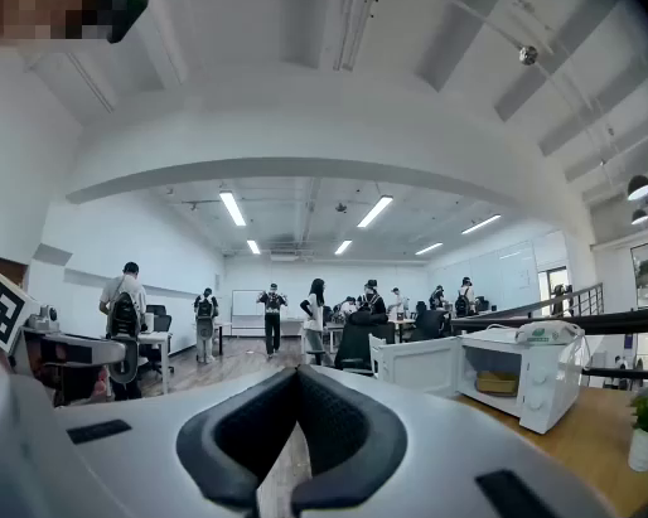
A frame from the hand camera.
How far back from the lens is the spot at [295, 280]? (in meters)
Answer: 5.496m.
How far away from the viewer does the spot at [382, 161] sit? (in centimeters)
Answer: 137.0cm.
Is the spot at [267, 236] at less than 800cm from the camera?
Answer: Yes.
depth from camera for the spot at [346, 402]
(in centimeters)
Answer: 6.7cm.
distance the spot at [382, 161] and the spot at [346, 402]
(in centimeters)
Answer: 158.9cm.
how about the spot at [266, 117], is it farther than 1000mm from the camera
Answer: Yes.
